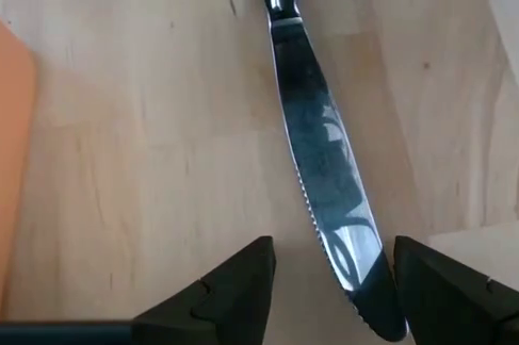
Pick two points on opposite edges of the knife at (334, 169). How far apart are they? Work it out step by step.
Physical span ≈ 1.9 cm
Opposite edges: (299, 180), (355, 163)
Span in the image = √((355 - 299)² + (180 - 163)²) = 59 px
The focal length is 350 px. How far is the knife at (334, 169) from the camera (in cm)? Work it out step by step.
Distance = focal length × physical span / span in the image = 350 × 1.9 / 59 = 11.3 cm
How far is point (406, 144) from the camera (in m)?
0.119
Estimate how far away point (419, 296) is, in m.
0.087
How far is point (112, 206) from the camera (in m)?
0.113
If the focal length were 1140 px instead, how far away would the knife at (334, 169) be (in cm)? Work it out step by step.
Distance = focal length × physical span / span in the image = 1140 × 1.9 / 59 = 36.7 cm
